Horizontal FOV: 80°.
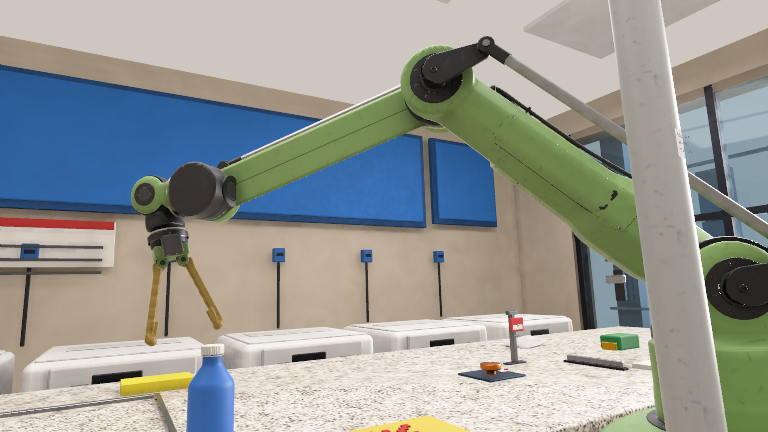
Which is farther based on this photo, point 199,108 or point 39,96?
point 199,108

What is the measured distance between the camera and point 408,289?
182.76 inches

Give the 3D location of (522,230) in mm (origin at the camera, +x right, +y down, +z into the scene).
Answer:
(1660, 174, 5465)

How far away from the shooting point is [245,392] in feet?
4.83

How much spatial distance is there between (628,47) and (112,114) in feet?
12.34

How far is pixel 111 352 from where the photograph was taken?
2.06 m

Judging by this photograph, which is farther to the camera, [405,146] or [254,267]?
[405,146]

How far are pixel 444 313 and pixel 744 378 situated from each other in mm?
4371

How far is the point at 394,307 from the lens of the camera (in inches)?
178.29

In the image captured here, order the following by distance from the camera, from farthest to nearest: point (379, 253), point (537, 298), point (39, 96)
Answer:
point (537, 298) → point (379, 253) → point (39, 96)

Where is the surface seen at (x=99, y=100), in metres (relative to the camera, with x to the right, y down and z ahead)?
(-2.117, -0.859, 3.394)

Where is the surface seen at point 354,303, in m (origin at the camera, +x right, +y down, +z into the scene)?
(-0.279, 0.828, 4.318)

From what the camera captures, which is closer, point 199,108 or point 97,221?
point 97,221

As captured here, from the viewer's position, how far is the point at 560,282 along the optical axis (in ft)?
16.26

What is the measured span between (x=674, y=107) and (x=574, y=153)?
18.6 cm

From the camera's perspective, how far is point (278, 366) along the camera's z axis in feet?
6.45

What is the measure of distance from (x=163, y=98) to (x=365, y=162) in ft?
6.00

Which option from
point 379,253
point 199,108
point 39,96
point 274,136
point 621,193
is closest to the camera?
point 621,193

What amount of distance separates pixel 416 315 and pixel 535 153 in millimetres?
4124

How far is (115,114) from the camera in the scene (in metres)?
3.43

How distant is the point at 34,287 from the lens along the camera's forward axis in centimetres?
313.4

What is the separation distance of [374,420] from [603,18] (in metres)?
3.21

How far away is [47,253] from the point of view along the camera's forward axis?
3127 millimetres
